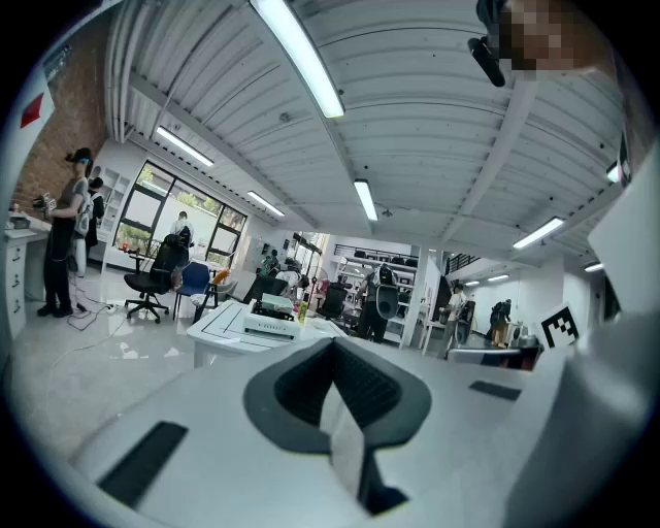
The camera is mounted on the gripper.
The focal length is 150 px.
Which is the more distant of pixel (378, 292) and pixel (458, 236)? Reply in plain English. Given pixel (378, 292) and pixel (458, 236), the farther one from the lens is pixel (458, 236).
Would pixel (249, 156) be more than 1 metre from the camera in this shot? Yes
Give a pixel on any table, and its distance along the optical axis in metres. (219, 322), 0.6 metres
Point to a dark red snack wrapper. I don't see the dark red snack wrapper anywhere in the frame.
